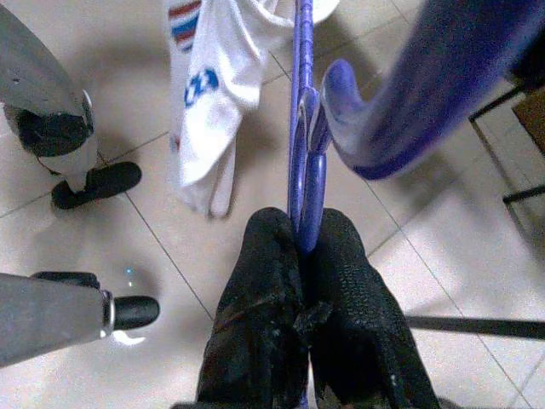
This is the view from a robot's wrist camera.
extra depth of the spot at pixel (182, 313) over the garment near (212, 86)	32.4 cm
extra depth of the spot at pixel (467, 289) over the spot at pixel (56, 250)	26.4 cm
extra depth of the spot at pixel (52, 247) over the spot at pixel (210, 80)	29.4 cm
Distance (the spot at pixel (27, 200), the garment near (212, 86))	54.3 cm
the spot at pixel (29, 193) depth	72.1 cm
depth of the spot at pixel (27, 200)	71.8 cm
